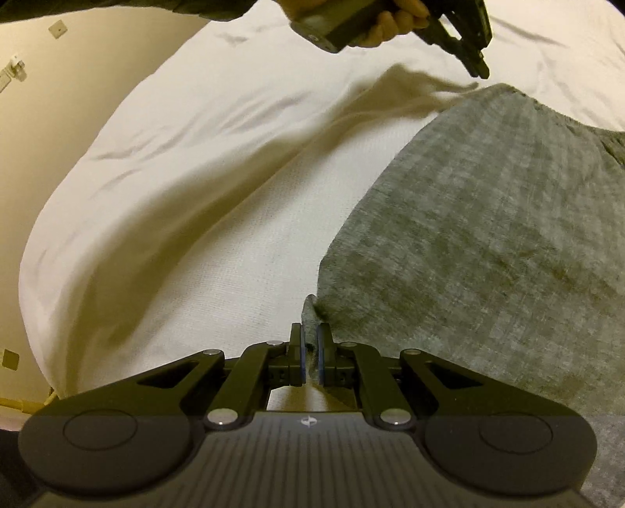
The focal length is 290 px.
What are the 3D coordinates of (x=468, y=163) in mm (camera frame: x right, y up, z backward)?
(118, 75, -180)

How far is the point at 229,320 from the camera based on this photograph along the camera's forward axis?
22.0 cm

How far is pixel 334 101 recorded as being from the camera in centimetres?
30.9

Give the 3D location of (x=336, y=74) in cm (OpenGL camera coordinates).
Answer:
(4.0, 26.2, -33.5)

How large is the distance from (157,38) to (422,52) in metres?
1.432

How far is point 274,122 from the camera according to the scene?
32.5cm

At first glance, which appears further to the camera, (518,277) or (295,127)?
(295,127)

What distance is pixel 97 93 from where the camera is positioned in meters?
0.813

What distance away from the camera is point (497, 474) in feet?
0.112

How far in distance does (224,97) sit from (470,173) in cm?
37.4

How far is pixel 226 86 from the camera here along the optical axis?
39.7cm

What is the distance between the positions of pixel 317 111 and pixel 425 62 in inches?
6.80

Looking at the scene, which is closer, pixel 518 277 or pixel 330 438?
pixel 330 438

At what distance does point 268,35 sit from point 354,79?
0.307 m

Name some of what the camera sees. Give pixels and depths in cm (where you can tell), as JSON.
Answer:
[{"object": "cream wall", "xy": [78, 78]}, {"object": "grey shorts", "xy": [488, 234], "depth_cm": 15.5}]

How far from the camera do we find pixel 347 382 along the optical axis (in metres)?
0.086

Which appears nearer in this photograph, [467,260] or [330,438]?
[330,438]

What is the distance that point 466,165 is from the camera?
0.179 meters
